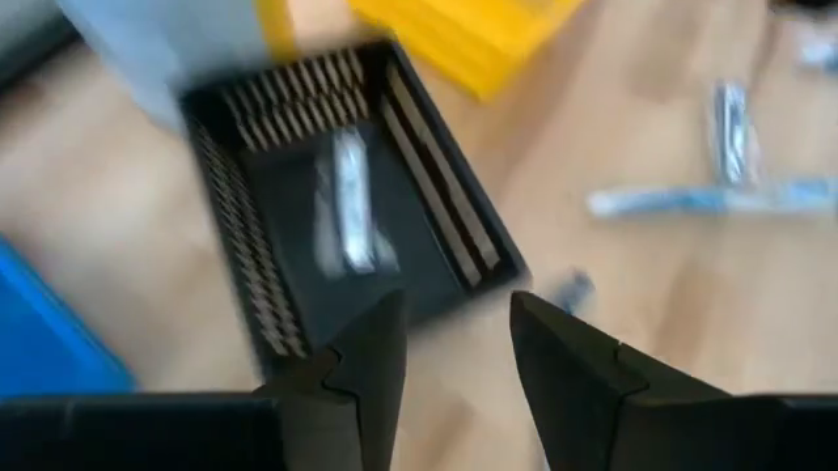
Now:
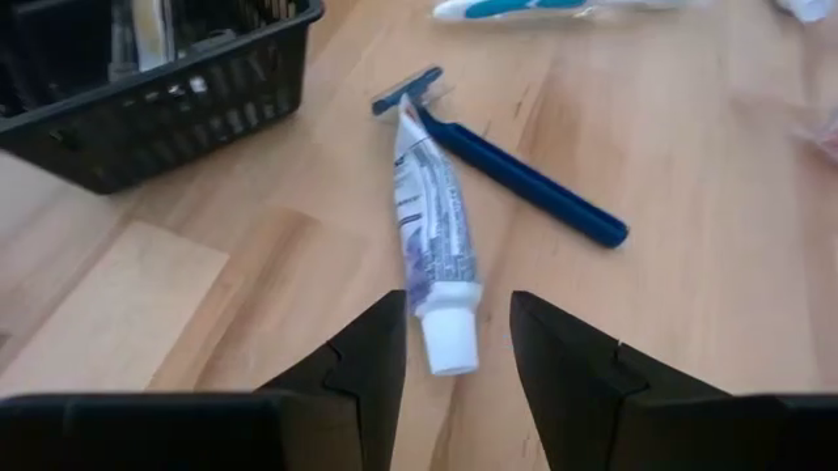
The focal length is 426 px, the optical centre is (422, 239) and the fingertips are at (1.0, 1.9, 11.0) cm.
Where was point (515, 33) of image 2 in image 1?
[657, 226]
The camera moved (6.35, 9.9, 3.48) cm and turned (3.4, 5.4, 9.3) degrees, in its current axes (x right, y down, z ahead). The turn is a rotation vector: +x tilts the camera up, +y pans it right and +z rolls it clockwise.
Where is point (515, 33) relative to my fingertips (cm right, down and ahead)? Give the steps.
Match in image 1: (657, 226)
Lens distortion: small
Without the rotation = (657, 226) rotated by (-3.4, -5.4, -9.3) degrees = (604, 218)
Parallax in y = 218 - 33 = 185 px
Pixels from centre = 218 - 239 = -21 px
Depth = (focal length * move down - pixels from centre * move ahead) / parallax = (426 * 9.9 - (-21) * 3.48) / 185 = (4217.4 - (-73.08)) / 185 = 4290.48 / 185 = 23.2 cm
Right of the camera = (x - centre x) * depth / focal length = (515 - 422) * 23.2 / 426 = 5.1 cm
Down from the camera = (y - centre y) * depth / focal length = (33 - 239) * 23.2 / 426 = -11.2 cm
Offset = (right, down, depth) - fingertips = (5.1, -11.2, 23.2) - (1.0, 1.9, 11.0) = (4.1, -13.1, 12.2) cm
Is that point where the fingertips would close? no
